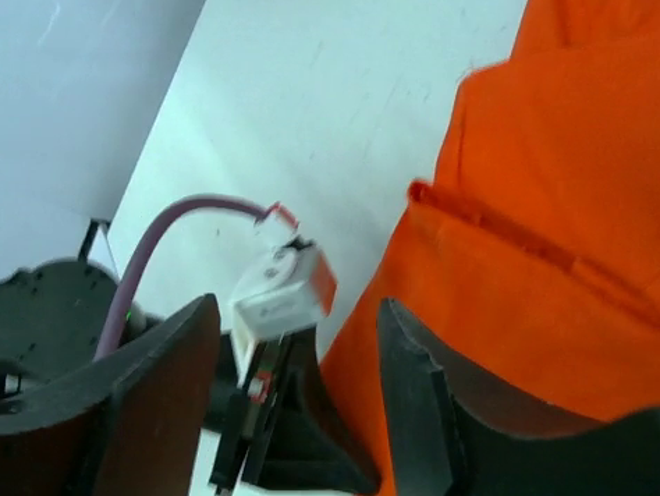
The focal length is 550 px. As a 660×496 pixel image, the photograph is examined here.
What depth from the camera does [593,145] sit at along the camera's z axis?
272mm

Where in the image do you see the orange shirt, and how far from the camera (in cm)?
(599, 184), 26.7 cm

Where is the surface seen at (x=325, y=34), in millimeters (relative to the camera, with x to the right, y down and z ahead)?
(-4, -183, 466)

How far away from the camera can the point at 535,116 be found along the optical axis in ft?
0.982

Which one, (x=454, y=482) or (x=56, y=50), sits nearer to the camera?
(x=454, y=482)

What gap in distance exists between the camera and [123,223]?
0.758 metres

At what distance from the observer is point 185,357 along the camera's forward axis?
0.357 feet

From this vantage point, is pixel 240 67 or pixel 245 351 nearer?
pixel 245 351

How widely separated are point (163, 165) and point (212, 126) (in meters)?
0.119

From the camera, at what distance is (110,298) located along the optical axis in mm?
252

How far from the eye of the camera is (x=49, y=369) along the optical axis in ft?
0.790

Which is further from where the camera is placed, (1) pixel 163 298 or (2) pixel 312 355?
(1) pixel 163 298

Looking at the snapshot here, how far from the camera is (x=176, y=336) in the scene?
10.9cm

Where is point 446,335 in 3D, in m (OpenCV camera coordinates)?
(0.068, 0.051, 0.323)

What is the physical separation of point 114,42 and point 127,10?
0.043 m

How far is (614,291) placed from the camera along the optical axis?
0.833 ft

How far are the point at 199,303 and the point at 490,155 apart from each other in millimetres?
234

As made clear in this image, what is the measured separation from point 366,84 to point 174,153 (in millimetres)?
327
